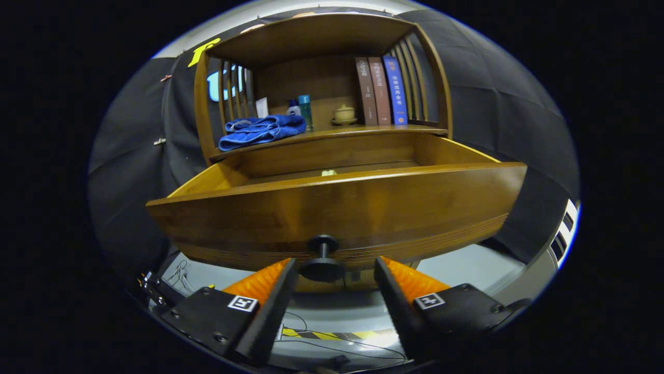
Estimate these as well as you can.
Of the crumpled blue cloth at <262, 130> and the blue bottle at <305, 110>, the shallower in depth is the crumpled blue cloth.
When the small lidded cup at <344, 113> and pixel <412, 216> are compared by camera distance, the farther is the small lidded cup at <344, 113>.
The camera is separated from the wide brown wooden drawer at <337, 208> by 14.3 centimetres.
